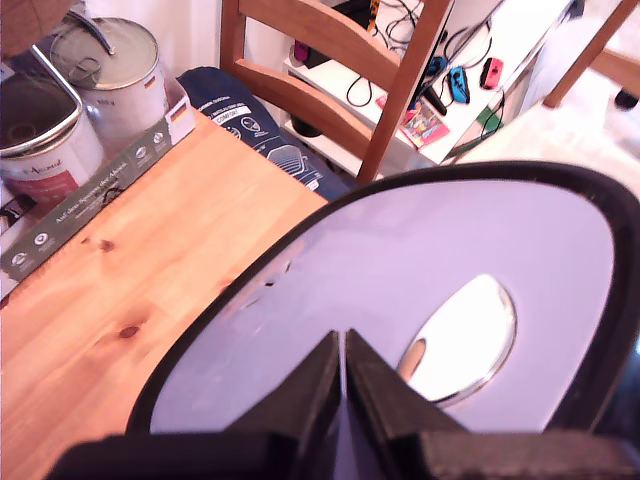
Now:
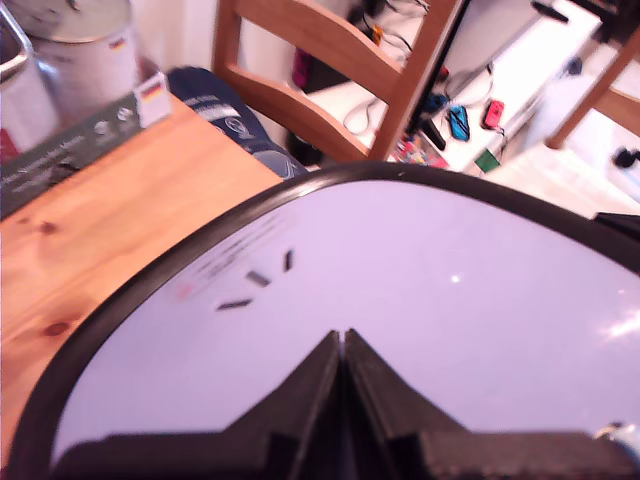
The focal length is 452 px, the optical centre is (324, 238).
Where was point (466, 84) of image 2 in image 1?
[465, 44]
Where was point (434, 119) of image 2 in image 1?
[435, 85]
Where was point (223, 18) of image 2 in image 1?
[228, 17]
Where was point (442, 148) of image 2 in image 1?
[443, 113]
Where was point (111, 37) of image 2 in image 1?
[145, 78]
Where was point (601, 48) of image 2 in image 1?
out of view
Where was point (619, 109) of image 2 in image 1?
[616, 69]
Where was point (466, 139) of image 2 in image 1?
[466, 102]
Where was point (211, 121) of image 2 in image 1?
[227, 124]
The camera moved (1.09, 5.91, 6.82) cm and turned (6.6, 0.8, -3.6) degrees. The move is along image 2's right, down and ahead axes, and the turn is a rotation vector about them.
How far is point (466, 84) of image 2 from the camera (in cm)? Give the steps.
In image 1: (465, 44)
Lens distortion: small
Corrected for the turn = (465, 44) rotated by (-6.6, -0.8, 3.6) degrees = (462, 112)
Disparity in y = 112 - 84 = 28 px
Pixels from centre = 112 - 238 = -126 px
Depth = (focal length * move down - pixels from centre * move ahead) / disparity = (452 * 5.91 - (-126) * 6.82) / 28 = (2671.32 - (-859.32)) / 28 = 3530.64 / 28 = 126.1 cm
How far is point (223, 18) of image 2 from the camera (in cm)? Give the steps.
In image 1: (228, 17)
Lens distortion: small
Corrected for the turn = (228, 17) rotated by (-6.6, -0.8, 3.6) degrees = (238, 72)
Disparity in y = 72 - 18 = 54 px
Pixels from centre = 72 - 238 = -166 px
Depth = (focal length * move down - pixels from centre * move ahead) / disparity = (452 * 5.91 - (-166) * 6.82) / 54 = (2671.32 - (-1132.12)) / 54 = 3803.44 / 54 = 70.4 cm
